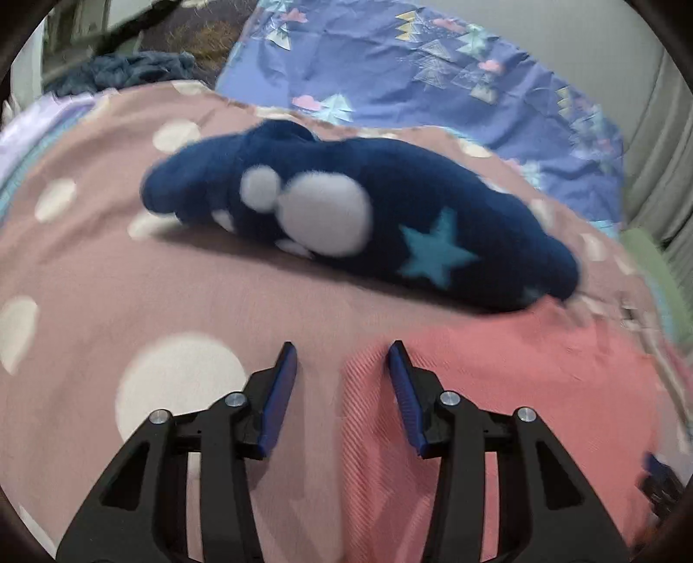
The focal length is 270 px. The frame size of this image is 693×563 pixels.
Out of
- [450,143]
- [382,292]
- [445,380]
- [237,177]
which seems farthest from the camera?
[450,143]

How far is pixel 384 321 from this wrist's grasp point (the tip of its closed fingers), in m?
0.038

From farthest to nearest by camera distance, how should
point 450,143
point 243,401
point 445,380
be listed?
1. point 450,143
2. point 445,380
3. point 243,401

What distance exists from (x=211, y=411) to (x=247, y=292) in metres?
0.091

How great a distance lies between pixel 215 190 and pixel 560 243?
0.891 ft

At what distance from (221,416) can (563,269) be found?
238 mm

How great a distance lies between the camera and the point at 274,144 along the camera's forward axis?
15.9 centimetres

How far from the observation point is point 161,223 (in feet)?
0.619

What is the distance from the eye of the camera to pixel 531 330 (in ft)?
0.507

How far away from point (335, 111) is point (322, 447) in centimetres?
65.7

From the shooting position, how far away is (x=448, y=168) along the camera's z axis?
17.0 cm

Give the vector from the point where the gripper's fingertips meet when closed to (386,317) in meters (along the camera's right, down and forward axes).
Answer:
(0.026, -0.013, 0.030)

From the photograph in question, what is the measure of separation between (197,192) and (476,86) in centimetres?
77.3

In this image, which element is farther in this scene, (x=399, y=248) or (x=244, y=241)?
(x=244, y=241)

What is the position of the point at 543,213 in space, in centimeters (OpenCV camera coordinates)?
(33.0, -11.3, 33.9)

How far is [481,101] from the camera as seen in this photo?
1.793ft

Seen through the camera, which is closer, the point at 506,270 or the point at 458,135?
the point at 506,270

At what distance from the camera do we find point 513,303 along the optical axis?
0.173 m

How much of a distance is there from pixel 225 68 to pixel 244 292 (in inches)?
26.92

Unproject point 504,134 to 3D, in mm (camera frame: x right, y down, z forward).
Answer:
(464, -425, 578)

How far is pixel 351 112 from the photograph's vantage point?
554mm

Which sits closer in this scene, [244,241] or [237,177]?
[237,177]

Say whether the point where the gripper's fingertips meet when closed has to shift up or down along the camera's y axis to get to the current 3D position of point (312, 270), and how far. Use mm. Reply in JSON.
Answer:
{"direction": "up", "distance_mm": 43}

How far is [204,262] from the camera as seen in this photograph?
0.164 m

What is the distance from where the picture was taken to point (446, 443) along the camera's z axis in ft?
0.207

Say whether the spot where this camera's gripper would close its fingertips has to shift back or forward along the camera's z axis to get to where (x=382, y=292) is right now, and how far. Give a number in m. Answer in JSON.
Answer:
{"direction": "forward", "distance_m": 0.049}

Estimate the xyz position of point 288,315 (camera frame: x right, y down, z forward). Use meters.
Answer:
(-0.031, 0.018, 0.145)
